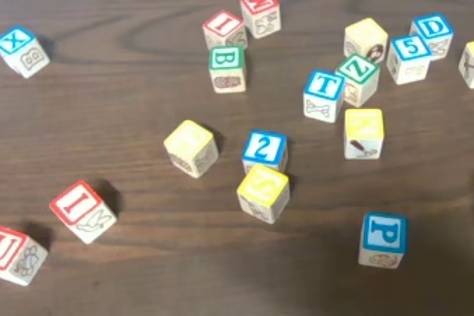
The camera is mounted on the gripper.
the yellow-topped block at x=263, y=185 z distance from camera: 34 cm.
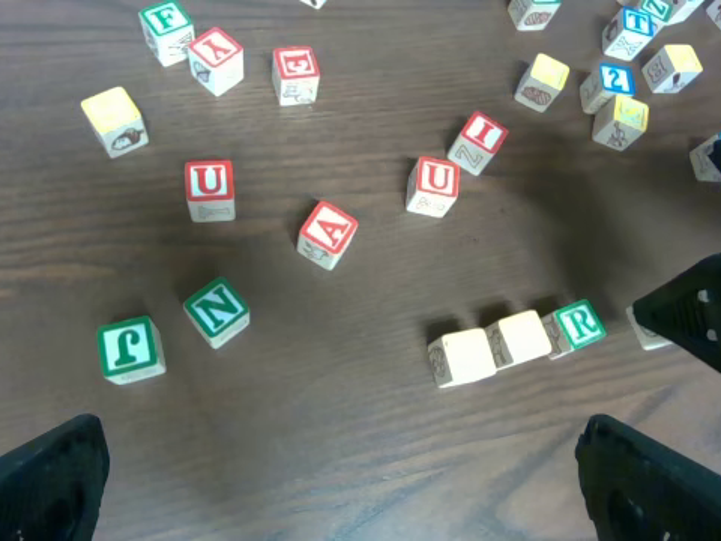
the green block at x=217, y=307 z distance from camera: 29 cm.
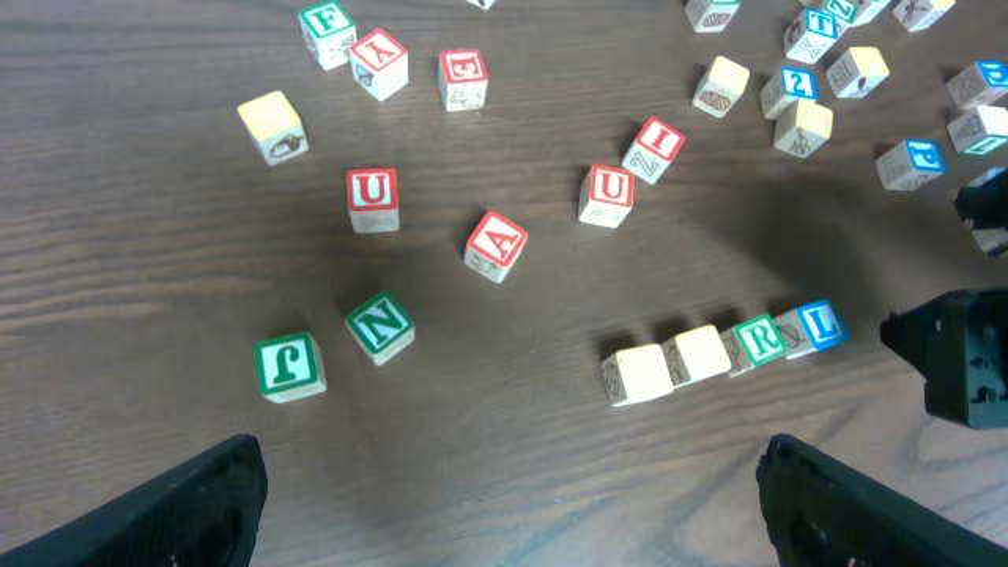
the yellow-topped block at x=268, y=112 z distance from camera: 32 cm.
